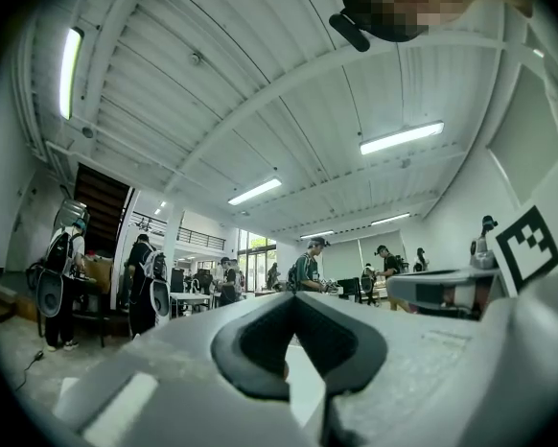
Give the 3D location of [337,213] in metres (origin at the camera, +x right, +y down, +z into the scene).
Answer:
(1.695, -0.286, 3.955)

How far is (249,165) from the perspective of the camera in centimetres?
222.2

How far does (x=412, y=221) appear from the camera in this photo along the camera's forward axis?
11.977 ft

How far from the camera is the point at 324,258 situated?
5065mm

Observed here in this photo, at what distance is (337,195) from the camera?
305.3 cm

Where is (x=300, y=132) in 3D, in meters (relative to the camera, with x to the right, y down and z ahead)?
(0.262, -1.167, 1.657)

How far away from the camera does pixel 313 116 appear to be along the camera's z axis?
1433mm

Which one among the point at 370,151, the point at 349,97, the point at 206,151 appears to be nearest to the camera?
the point at 349,97

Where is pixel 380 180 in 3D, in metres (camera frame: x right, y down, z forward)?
(2.065, -0.875, 2.499)

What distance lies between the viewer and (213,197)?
310.0 cm

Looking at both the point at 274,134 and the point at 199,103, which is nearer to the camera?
the point at 199,103

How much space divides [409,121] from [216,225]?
597.7 cm

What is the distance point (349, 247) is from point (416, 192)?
2760 millimetres

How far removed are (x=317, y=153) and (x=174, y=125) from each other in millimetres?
2013

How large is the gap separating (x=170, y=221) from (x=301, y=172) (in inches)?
107.40

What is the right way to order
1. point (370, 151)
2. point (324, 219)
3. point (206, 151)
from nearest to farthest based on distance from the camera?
1. point (370, 151)
2. point (206, 151)
3. point (324, 219)

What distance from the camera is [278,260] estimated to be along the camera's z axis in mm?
4963

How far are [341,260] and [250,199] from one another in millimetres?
3683

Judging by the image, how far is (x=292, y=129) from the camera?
160.7 cm

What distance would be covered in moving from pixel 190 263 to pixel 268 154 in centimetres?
561.1

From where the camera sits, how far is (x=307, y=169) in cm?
231.3

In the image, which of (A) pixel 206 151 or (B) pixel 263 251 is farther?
(B) pixel 263 251
